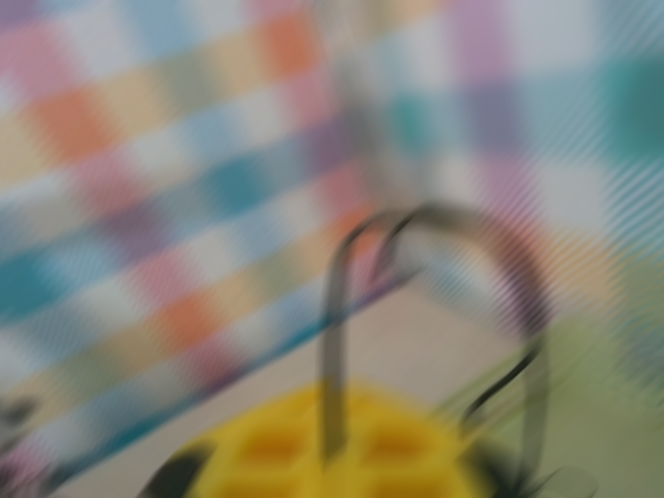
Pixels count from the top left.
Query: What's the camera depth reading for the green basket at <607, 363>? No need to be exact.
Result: around 42 cm
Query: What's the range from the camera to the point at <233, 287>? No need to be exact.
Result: around 72 cm
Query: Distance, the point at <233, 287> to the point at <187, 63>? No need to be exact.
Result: around 37 cm
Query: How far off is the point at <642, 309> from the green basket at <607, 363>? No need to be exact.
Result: around 7 cm
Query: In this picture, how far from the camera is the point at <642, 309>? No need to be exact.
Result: around 41 cm
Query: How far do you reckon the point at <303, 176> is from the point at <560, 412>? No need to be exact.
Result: around 51 cm
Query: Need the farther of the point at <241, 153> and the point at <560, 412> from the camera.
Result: the point at <241, 153>
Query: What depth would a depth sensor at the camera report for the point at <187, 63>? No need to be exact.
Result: around 61 cm
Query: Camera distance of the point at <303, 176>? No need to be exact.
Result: around 72 cm
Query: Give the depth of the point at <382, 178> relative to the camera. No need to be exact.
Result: around 76 cm
